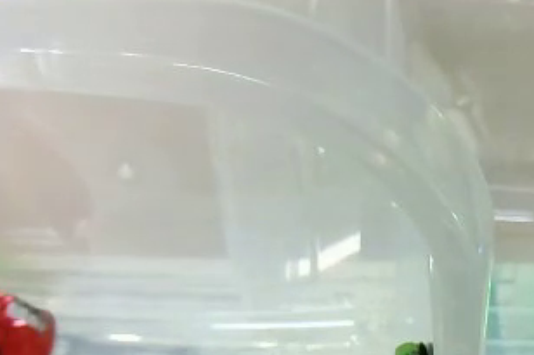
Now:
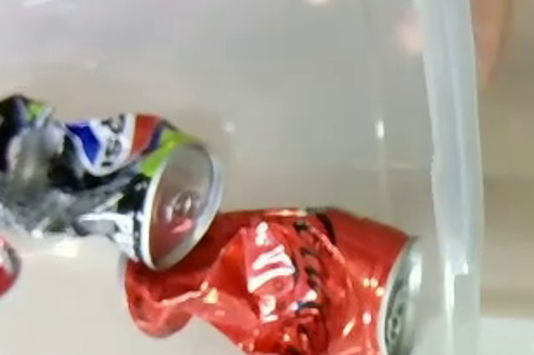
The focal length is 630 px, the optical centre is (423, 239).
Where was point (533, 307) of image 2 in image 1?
out of view
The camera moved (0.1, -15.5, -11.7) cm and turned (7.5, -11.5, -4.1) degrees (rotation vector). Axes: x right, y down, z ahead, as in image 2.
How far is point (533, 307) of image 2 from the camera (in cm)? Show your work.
Same point in image 1: out of view, so can't triangulate
Depth ≈ 39.9 cm
